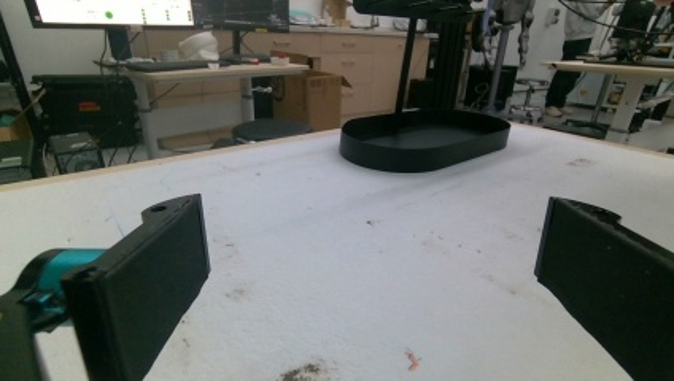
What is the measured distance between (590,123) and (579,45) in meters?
0.99

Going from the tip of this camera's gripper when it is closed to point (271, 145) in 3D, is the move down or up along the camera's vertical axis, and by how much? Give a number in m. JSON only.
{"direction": "up", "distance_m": 0.071}

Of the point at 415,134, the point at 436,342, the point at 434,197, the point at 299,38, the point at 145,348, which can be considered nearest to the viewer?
the point at 145,348

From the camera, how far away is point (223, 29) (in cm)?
176.7

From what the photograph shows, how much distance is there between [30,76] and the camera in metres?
2.30

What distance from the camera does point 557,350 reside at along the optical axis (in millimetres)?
179

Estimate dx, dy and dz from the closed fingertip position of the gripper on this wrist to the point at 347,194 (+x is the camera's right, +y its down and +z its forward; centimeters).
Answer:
(0.0, -0.4, 23.2)

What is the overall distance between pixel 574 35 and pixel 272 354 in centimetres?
460.9

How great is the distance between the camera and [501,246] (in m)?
0.27

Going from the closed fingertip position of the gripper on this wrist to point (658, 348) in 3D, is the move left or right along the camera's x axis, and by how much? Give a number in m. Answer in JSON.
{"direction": "right", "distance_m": 0.046}

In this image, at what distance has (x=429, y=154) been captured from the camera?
0.40 metres

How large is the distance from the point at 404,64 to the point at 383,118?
0.279 ft

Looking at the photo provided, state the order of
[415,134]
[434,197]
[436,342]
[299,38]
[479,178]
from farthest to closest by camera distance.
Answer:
[299,38] → [415,134] → [479,178] → [434,197] → [436,342]

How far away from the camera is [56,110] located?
214.3cm

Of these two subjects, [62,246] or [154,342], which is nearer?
[154,342]

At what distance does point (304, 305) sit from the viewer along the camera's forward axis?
203 mm

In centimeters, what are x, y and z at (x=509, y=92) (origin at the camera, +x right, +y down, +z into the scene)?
(183.3, -104.3, 365.6)

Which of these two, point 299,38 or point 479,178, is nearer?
point 479,178

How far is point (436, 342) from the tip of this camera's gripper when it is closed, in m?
0.11

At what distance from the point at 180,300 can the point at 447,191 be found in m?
0.32

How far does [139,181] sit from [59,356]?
0.23 metres

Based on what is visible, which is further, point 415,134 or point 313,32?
point 313,32

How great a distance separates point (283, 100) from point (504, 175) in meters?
2.23

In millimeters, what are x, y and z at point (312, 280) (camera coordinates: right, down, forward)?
(-16, 58, 224)

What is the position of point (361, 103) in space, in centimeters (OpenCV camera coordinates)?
(22.3, -79.6, 317.0)

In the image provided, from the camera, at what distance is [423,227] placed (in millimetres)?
291

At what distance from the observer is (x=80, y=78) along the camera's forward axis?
7.021ft
